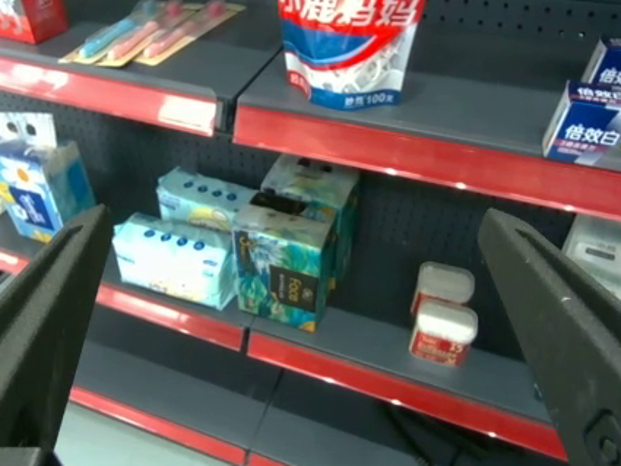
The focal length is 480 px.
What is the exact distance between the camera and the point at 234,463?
994 mm

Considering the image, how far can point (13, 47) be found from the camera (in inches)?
22.56

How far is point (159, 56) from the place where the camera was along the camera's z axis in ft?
1.85

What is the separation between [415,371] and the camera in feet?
2.38

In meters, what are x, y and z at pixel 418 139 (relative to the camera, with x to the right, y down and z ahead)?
(0.099, -0.088, 0.465)

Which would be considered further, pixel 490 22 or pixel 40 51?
pixel 490 22

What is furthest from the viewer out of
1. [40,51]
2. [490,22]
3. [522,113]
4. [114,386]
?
[114,386]

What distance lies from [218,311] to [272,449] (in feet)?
1.21

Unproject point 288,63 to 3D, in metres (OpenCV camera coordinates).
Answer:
(-0.025, -0.180, 0.514)

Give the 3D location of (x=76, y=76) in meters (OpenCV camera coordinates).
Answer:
(-0.271, -0.181, 0.535)

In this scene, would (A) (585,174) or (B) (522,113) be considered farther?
(B) (522,113)

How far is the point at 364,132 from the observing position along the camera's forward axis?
0.47 m

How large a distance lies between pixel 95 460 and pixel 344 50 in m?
1.04

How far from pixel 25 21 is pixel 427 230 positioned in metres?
0.66

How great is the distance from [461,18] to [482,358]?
0.49 metres

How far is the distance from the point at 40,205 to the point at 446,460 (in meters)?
0.91

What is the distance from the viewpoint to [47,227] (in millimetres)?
805

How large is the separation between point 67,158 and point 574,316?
0.83 m

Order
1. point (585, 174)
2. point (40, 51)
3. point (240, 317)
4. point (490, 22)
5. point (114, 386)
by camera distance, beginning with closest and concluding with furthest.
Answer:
point (585, 174) → point (40, 51) → point (490, 22) → point (240, 317) → point (114, 386)

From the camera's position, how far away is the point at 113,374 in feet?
3.40

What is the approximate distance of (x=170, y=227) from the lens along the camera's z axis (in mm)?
775

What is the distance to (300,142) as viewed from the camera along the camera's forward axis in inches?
19.24

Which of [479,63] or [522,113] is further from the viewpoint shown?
[479,63]
